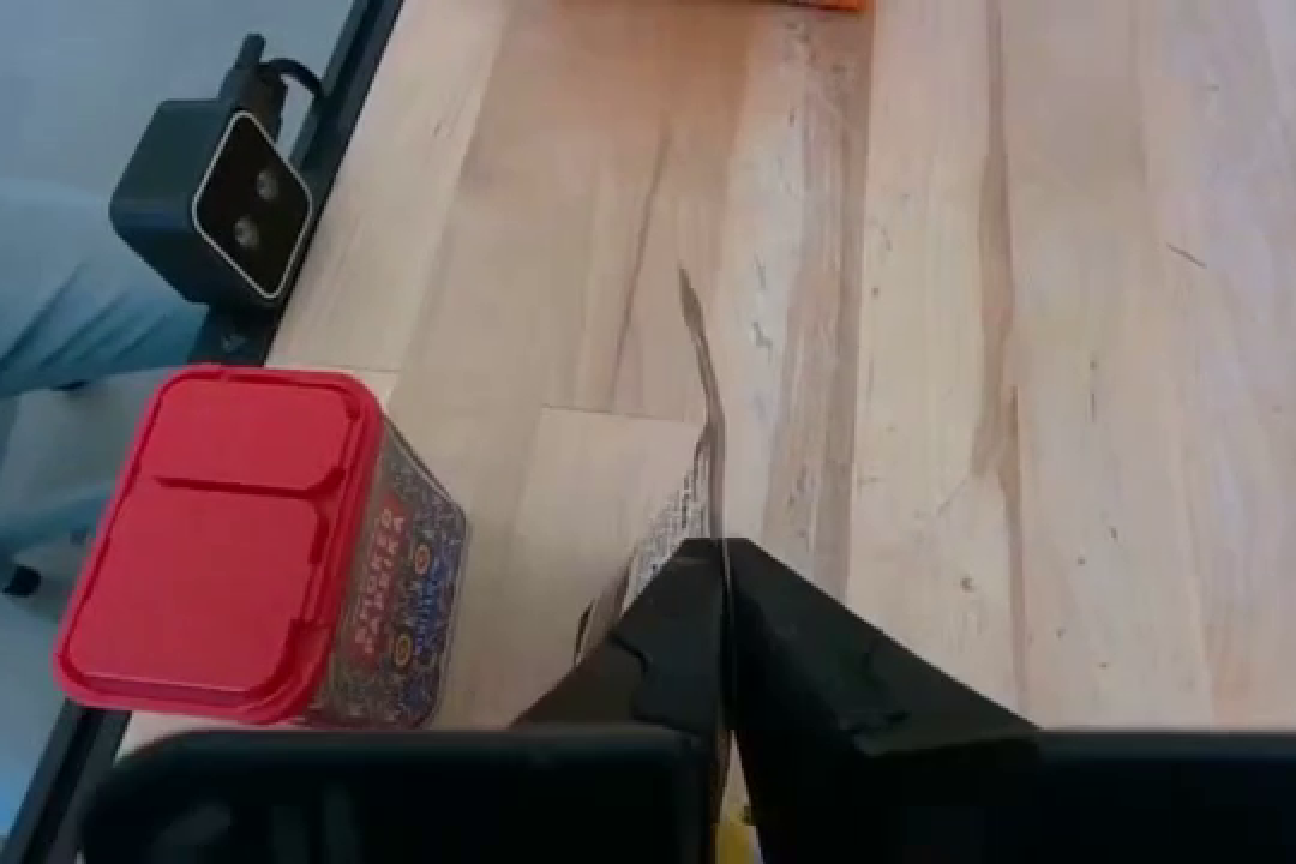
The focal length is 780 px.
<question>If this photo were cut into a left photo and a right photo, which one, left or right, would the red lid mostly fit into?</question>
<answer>left</answer>
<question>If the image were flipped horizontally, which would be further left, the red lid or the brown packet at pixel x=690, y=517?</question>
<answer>the brown packet</answer>
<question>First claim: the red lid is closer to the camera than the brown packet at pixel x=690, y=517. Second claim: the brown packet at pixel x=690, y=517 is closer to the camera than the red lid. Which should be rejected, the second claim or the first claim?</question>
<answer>the second claim</answer>
